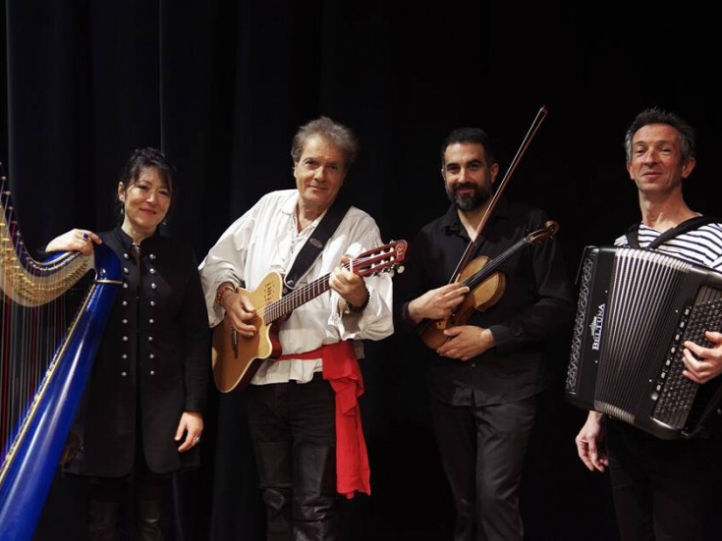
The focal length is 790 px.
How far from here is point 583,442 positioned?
248 cm

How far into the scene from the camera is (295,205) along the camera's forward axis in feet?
9.28

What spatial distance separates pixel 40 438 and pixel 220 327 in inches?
38.6

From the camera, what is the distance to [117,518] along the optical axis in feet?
8.24

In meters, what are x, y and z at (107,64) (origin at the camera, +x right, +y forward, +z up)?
(-1.05, 3.29, 0.86)

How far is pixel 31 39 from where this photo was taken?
3.17 meters

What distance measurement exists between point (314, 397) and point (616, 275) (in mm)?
1038

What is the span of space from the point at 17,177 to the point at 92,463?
1338 mm

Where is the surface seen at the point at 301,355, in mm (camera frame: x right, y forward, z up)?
(-198, 2613, -282)

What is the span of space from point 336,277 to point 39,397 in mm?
907

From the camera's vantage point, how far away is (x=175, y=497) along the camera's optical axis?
3282mm

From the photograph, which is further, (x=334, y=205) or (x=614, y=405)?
(x=334, y=205)

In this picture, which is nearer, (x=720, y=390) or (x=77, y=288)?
(x=720, y=390)

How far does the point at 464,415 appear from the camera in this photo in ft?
8.76

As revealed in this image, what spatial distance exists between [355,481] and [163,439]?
63 cm

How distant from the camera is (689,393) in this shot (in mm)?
2023

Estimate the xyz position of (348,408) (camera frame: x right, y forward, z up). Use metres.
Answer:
(-0.04, 2.60, -0.45)

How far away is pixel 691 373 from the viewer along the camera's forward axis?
78.5 inches

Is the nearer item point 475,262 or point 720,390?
point 720,390

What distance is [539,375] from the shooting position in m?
2.64

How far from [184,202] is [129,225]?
27.8 inches
